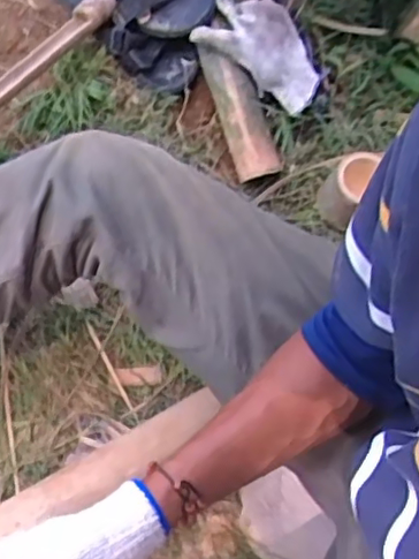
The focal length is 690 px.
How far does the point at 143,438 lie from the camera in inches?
28.55

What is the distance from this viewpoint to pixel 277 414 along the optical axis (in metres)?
0.515

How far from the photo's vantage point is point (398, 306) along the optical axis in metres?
0.367

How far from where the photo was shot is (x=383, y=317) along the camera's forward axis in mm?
429

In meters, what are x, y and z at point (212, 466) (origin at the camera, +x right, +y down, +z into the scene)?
(0.001, 0.134, 0.494)

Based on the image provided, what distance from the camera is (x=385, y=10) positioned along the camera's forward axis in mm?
954

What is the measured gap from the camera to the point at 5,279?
2.009 feet

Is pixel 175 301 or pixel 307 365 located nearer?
pixel 307 365

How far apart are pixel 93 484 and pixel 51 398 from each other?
0.186 meters

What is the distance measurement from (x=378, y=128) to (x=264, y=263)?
1.522 ft

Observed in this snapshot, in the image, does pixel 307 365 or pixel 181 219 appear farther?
pixel 181 219

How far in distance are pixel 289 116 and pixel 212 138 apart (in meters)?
0.109

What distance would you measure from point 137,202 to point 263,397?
0.198 meters

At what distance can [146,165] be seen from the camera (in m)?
0.599

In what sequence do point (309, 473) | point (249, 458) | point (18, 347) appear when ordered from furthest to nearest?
point (18, 347), point (309, 473), point (249, 458)

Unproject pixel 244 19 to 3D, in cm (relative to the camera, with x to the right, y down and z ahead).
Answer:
(4.3, -33.6, 90.8)

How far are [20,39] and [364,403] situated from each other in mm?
686

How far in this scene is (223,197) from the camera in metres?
0.621

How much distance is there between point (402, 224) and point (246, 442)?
229 mm

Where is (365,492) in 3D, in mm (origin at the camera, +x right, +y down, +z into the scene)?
(103, 143, 469)

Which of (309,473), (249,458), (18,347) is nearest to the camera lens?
(249,458)

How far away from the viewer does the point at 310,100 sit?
93.1cm

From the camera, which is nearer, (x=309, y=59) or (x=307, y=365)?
(x=307, y=365)
